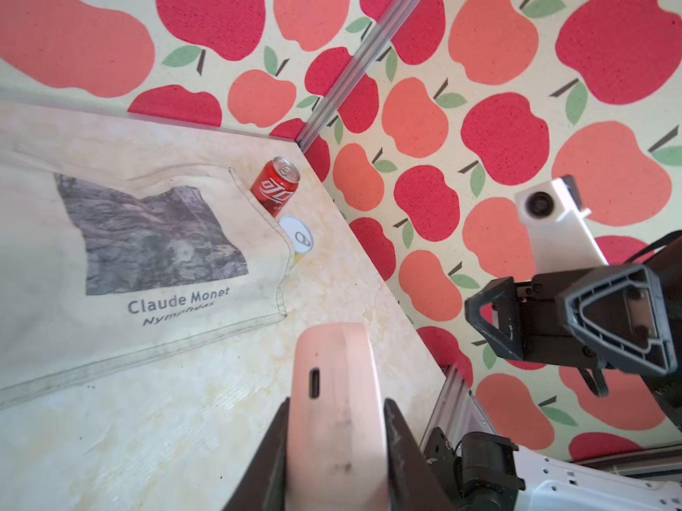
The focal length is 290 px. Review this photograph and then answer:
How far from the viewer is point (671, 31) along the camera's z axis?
0.464 meters

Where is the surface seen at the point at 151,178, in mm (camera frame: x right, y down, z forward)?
(-277, -106, 413)

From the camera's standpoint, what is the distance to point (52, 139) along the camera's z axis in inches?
14.41

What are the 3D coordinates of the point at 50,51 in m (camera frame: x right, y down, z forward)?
(-0.393, -0.258, 0.375)

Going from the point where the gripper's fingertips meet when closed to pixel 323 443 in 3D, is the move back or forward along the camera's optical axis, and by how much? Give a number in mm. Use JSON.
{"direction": "back", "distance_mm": 25}

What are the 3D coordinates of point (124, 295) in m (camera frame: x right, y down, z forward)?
(-0.206, 0.035, 0.269)

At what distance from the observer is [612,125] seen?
0.522m

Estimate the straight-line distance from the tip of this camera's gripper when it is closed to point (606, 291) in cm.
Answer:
17.3

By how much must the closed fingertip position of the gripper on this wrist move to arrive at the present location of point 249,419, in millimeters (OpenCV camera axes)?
(-113, 142, 262)

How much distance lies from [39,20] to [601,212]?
3.017 feet

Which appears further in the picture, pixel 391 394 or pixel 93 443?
pixel 391 394

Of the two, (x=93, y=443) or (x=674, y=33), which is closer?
(x=93, y=443)

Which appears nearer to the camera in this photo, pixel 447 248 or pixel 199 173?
pixel 199 173

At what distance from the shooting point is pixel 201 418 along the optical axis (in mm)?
323

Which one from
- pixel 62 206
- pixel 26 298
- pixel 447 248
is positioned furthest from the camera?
pixel 447 248

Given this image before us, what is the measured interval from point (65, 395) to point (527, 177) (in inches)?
30.76

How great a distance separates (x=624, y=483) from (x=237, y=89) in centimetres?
86.9

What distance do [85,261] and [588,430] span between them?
3.016ft

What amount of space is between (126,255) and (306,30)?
56.3 centimetres

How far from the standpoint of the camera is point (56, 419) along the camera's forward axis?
0.249 m

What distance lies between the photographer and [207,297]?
0.331m

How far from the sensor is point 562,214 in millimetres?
212

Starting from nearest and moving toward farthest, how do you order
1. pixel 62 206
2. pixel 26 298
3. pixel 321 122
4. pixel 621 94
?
pixel 26 298, pixel 62 206, pixel 621 94, pixel 321 122

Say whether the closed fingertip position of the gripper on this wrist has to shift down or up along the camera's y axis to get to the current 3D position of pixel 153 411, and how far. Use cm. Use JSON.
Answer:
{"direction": "down", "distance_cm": 10.3}

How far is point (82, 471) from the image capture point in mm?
245

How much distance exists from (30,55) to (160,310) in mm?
383

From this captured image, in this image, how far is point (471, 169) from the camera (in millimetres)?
658
